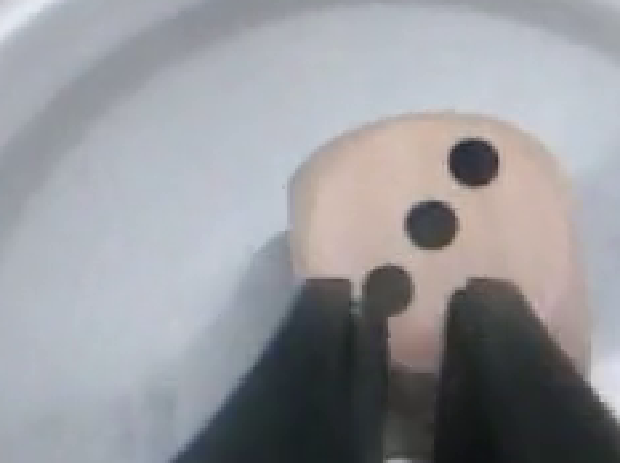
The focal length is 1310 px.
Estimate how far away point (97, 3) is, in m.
0.175
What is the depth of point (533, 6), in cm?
17.9
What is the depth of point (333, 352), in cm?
9.8
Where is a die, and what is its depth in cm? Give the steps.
Location: (413, 206)
Edge pixels: (294, 252), (575, 237)
Size in the image = sqrt((575 - 294)^2 + (252 - 237)^2) = 281 px
True size: about 2.7 cm
Depth = focal length * true size / size in the image = 1310 * 2.7 / 281 = 12.6 cm
